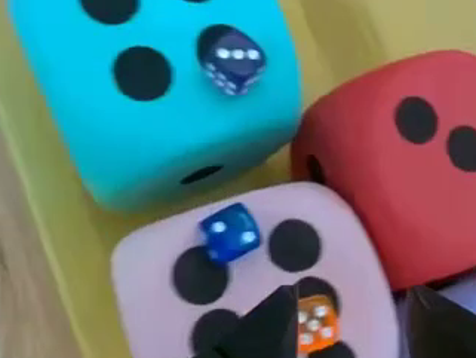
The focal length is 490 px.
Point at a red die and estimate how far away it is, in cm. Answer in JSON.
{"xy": [417, 138], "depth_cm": 16.7}
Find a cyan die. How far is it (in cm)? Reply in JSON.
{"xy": [120, 14], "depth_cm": 14.4}
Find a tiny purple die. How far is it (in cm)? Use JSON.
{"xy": [236, 63], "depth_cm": 13.8}
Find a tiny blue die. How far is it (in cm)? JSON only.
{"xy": [229, 228], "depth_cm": 13.5}
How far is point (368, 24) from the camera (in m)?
0.264
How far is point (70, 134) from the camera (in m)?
0.144
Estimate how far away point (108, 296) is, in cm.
20.8
